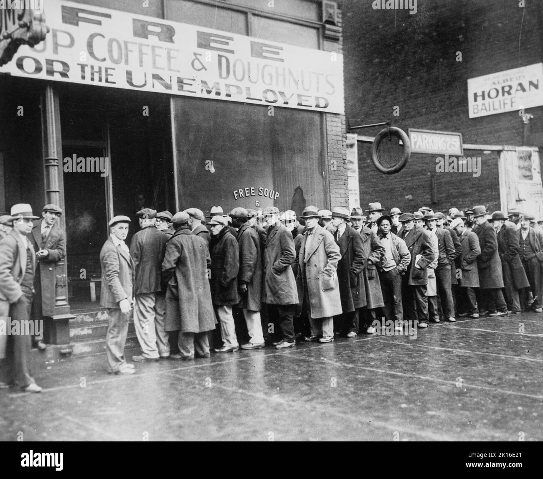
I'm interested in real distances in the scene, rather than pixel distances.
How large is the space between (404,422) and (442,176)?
15124 mm

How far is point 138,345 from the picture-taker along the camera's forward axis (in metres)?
9.20

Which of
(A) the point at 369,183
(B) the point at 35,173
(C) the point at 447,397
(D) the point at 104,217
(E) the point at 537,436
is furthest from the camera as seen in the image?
(A) the point at 369,183

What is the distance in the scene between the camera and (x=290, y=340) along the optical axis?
9.09 metres

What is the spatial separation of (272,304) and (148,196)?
12.3 ft

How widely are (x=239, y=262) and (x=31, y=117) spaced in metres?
3.94

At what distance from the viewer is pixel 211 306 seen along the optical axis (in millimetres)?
8453

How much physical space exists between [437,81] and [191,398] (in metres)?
16.1

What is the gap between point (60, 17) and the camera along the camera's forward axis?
911cm

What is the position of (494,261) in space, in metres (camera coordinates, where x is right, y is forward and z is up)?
(4.36, 12.07, -0.43)

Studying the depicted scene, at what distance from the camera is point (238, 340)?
962cm

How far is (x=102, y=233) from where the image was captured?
11.8 metres

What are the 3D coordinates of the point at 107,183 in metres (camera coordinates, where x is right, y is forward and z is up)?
(-3.11, 11.73, 1.06)

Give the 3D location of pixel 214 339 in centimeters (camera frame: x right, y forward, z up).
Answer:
(-87, 932, -151)

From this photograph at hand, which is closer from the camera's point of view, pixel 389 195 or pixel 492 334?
pixel 492 334

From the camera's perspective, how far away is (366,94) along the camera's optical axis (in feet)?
69.2

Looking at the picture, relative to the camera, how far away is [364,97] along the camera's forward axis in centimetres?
2114

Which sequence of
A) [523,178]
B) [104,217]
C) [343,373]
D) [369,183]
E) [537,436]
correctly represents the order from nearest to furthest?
1. [537,436]
2. [343,373]
3. [104,217]
4. [523,178]
5. [369,183]

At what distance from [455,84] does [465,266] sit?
922cm

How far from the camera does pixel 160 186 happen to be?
11164mm

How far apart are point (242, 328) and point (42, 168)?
3868 millimetres

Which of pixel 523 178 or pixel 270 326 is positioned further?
pixel 523 178

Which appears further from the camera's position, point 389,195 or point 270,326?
point 389,195
